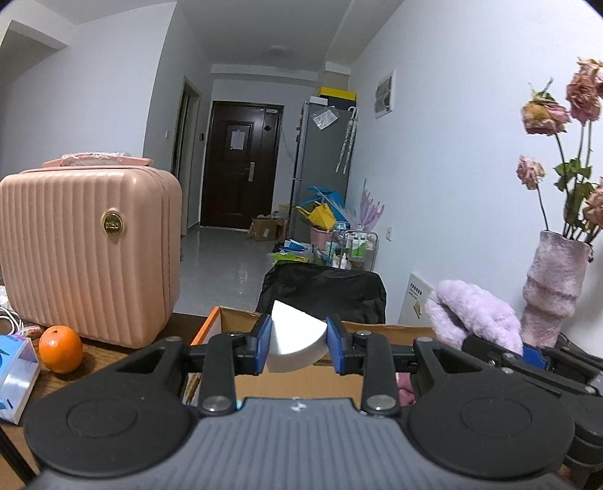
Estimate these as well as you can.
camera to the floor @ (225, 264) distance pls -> About 3.014 m
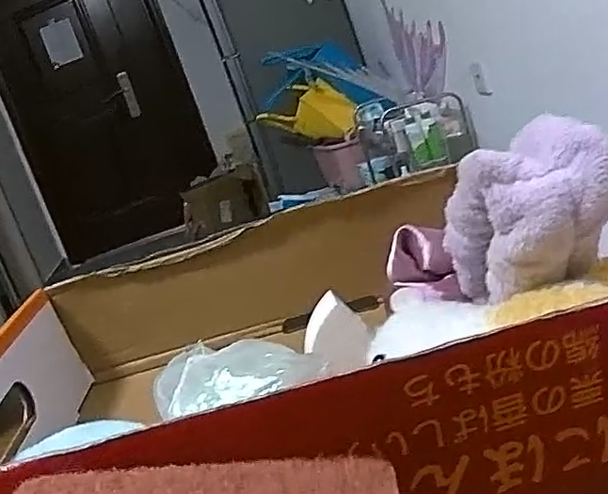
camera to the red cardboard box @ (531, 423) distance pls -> About 0.190 m
